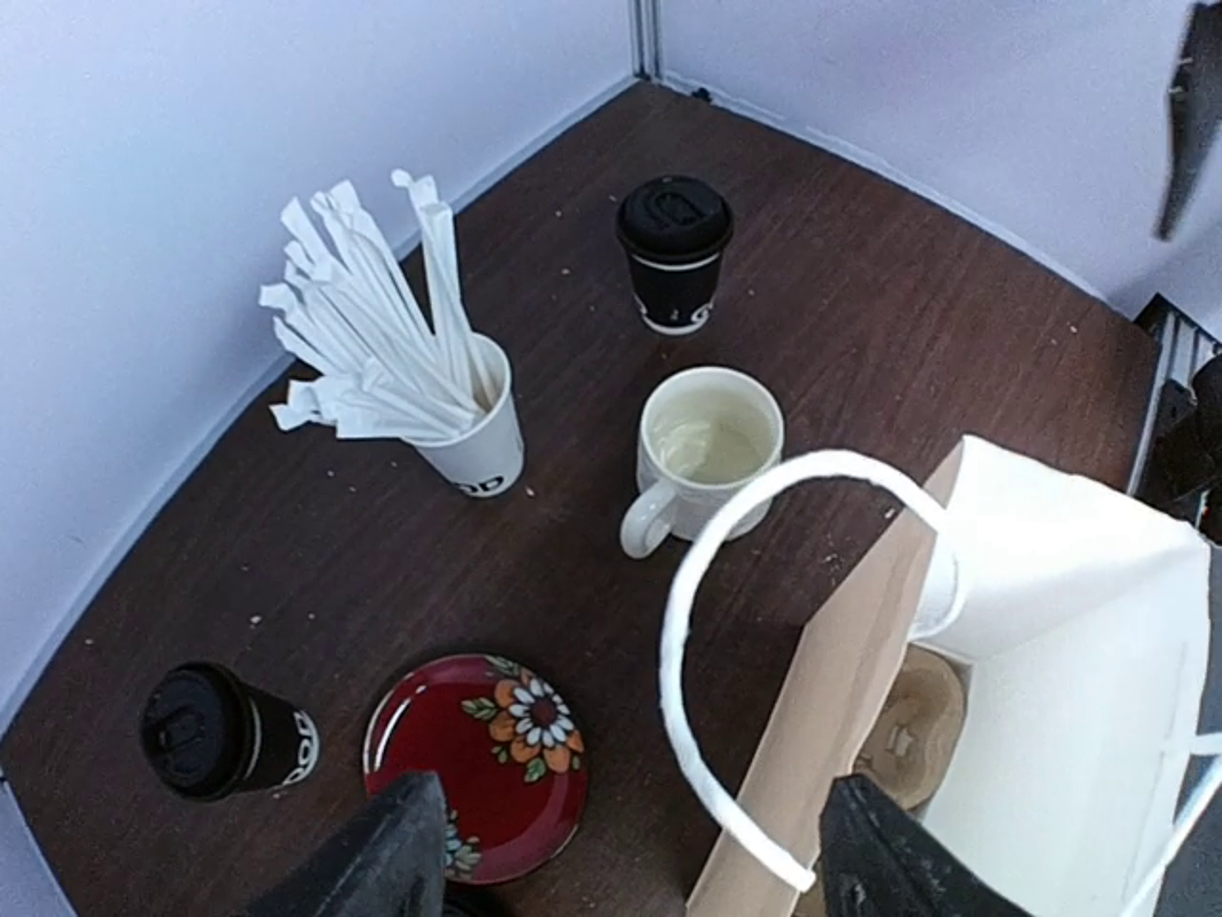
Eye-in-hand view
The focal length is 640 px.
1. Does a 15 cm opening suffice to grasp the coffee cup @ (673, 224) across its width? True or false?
true
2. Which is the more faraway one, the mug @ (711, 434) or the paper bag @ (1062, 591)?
the mug
